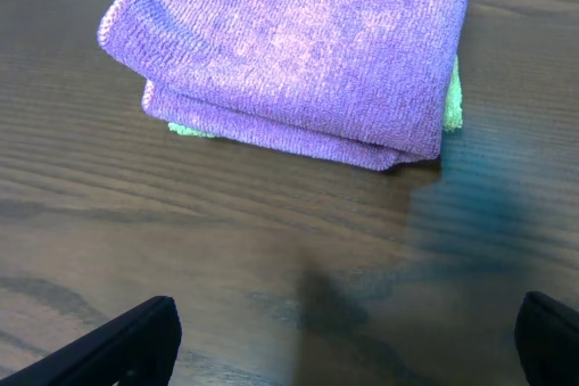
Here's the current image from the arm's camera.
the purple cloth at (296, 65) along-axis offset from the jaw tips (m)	0.085
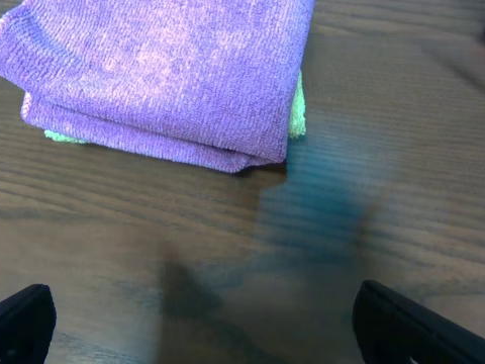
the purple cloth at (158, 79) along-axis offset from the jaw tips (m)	0.085
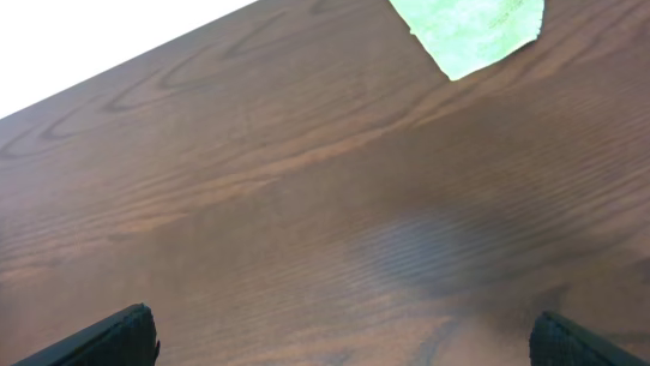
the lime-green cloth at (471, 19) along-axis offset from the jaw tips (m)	0.381
